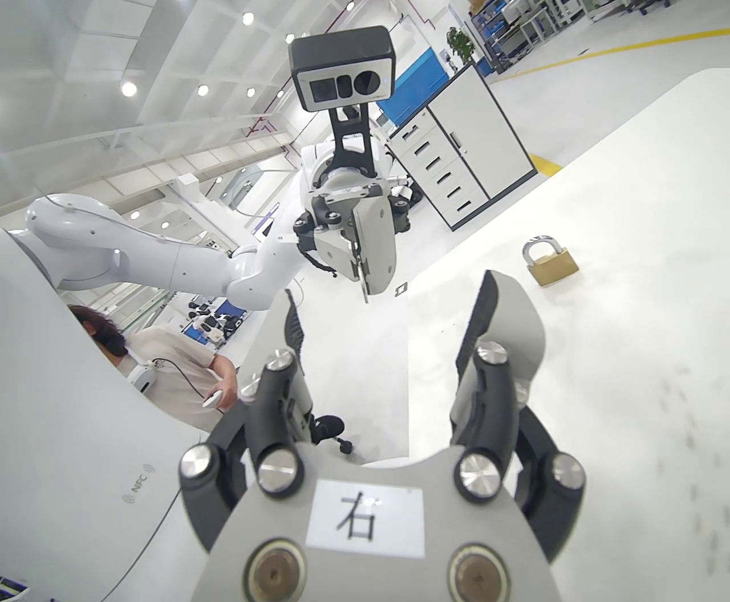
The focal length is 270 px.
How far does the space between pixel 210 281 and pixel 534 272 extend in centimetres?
48.9

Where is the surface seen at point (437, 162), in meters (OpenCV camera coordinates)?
(0.526, -0.958, 2.084)

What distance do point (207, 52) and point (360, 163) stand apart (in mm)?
4987

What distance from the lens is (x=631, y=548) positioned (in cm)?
13.2

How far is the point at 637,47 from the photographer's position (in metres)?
2.150

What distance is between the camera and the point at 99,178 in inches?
134.96

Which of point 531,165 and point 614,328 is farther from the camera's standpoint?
point 531,165

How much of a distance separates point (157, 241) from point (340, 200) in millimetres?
399

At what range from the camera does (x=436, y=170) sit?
2.119 m

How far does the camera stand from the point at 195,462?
0.067 m

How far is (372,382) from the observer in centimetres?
181.7

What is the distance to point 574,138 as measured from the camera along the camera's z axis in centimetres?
196.0

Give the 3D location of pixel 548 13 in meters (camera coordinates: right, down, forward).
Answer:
(2.868, -4.392, 3.994)

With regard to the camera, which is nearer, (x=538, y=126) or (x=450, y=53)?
(x=538, y=126)

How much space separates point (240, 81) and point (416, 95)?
421.8 cm

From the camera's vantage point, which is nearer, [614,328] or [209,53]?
[614,328]

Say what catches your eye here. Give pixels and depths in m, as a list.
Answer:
- brass padlock [549, 263]: 0.301 m
- white drawer cabinet [456, 154]: 2.030 m

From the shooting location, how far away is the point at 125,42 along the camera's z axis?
251.5 cm
